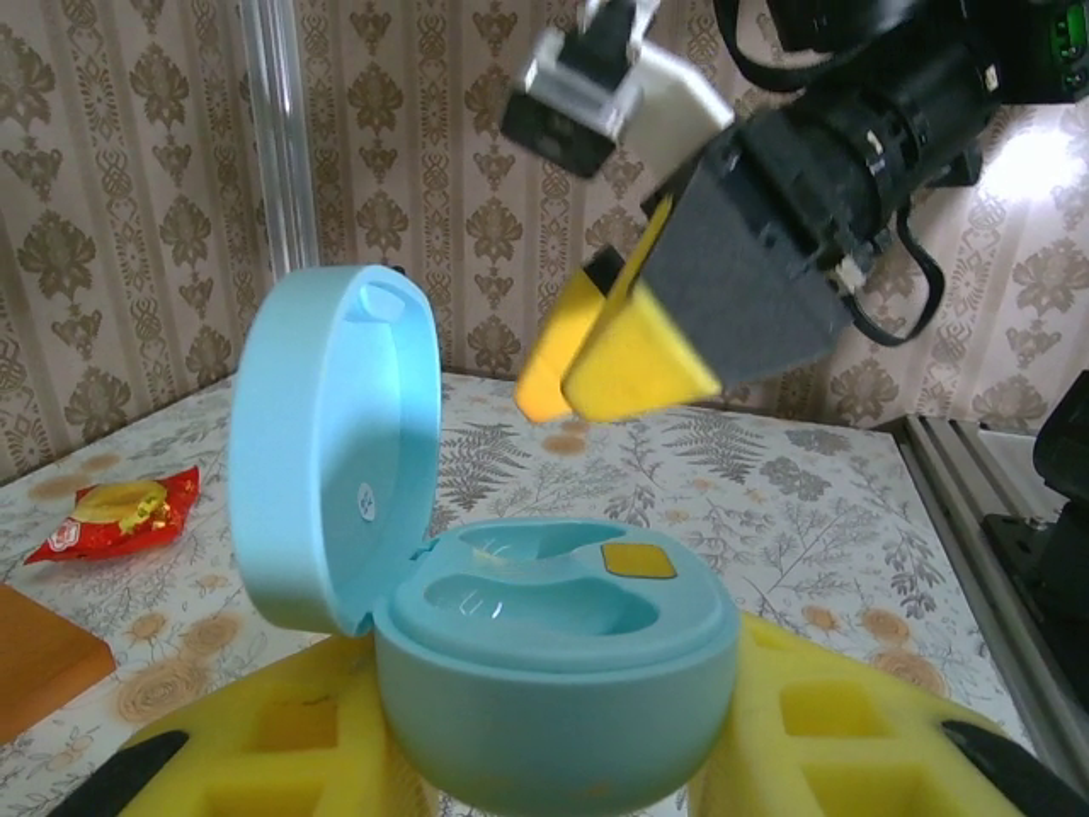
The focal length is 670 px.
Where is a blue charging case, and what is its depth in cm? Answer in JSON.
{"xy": [557, 654], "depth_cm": 5.5}
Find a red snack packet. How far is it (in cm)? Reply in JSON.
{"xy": [114, 519], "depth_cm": 43.2}
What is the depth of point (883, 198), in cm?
21.5
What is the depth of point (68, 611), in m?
0.388
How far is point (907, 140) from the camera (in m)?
0.218
